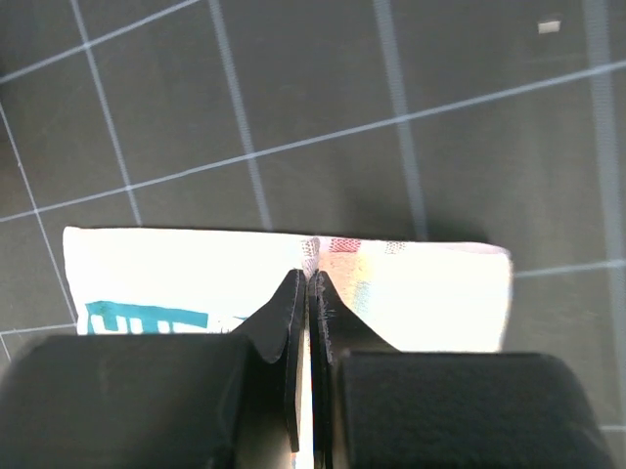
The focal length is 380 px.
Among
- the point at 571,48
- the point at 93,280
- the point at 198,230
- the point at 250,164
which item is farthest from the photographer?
the point at 93,280

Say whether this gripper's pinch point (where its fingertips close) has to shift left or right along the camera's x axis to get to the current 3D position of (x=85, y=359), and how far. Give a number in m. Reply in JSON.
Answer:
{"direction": "left", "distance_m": 0.017}

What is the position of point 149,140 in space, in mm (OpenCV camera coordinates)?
(-124, -70, 285)

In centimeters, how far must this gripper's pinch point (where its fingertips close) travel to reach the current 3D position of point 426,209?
12.3

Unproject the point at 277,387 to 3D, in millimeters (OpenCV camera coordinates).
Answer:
(-6, 25, 61)

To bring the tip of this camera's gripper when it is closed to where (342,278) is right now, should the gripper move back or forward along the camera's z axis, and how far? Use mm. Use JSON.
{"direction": "forward", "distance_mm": 78}

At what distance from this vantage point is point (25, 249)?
1.137 feet

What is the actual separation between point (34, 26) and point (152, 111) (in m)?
0.117

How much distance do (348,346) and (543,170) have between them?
199 millimetres

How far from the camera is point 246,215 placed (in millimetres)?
277

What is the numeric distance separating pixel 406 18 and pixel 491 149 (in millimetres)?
91

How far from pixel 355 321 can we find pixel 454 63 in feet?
0.614

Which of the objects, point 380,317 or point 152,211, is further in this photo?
point 152,211

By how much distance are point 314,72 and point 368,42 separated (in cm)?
3.7

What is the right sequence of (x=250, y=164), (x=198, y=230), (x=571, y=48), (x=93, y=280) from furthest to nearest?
(x=93, y=280) → (x=198, y=230) → (x=250, y=164) → (x=571, y=48)

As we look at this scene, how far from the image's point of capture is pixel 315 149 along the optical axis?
0.253m

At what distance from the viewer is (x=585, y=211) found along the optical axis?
0.218m

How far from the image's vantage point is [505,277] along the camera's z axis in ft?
0.742

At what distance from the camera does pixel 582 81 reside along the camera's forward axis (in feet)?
0.670

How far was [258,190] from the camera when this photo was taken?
0.887 ft

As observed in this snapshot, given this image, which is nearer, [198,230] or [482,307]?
[482,307]

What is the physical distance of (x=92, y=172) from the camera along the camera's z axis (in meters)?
0.307

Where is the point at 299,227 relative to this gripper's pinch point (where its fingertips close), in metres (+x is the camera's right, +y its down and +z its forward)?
(-0.007, -0.023, 0.119)

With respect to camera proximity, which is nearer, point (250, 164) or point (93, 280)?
point (250, 164)

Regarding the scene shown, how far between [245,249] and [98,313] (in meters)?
0.159

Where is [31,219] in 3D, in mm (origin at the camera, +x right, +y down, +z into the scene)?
(-251, -13, 336)

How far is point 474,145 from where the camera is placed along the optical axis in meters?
0.226
